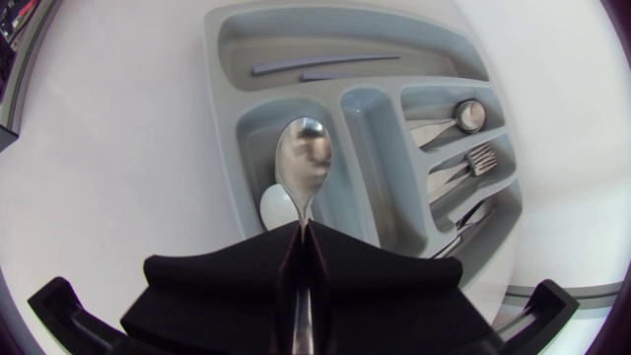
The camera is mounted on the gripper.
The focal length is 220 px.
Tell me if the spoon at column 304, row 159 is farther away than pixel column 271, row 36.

no

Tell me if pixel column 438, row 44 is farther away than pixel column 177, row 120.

yes

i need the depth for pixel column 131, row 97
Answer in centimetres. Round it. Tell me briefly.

It's roughly 13 cm from the lens.

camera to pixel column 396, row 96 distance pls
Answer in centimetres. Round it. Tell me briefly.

Maybe 15 cm.

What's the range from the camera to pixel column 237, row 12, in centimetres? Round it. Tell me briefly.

Roughly 13 cm from the viewpoint.

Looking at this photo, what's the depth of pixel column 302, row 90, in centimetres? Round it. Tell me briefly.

It's 13 cm away.

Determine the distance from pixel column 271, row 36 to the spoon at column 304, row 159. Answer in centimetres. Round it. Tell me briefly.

~13 cm

